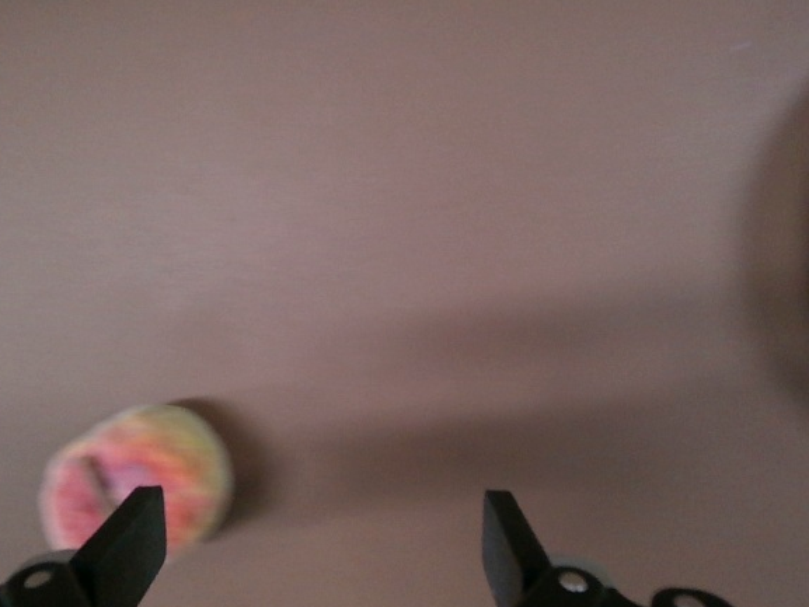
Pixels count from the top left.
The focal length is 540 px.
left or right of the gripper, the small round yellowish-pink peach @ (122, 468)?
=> Left
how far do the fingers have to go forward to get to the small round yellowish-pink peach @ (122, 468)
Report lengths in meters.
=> ~0.052 meters
